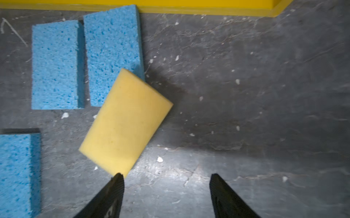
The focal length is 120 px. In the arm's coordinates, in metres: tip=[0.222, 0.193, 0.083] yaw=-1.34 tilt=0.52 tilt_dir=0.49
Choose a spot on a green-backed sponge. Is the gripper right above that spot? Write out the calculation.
Green-backed sponge: pixel (125, 122)
Spot straight below the gripper: (173, 150)
Error right in the picture ≈ -0.055 m
Error up in the picture ≈ 0.038 m
Picture right, in the arm's axes = (cos(yaw), sin(yaw)) = (cos(-1.34), sin(-1.34)) = (0.229, -0.973)
Picture up, in the arm's axes = (-sin(yaw), cos(yaw)) = (0.973, 0.229)
Move = error right × picture right + error up × picture up = -0.055 × (0.229, -0.973) + 0.038 × (0.973, 0.229) = (0.024, 0.062) m
Target = tip + move = (0.222, 0.193) + (0.024, 0.062) = (0.246, 0.255) m
Length of the move = √(0.024² + 0.062²) = 0.066 m
Lined up (within 0.02 m)? 0.066 ≥ 0.02, so no
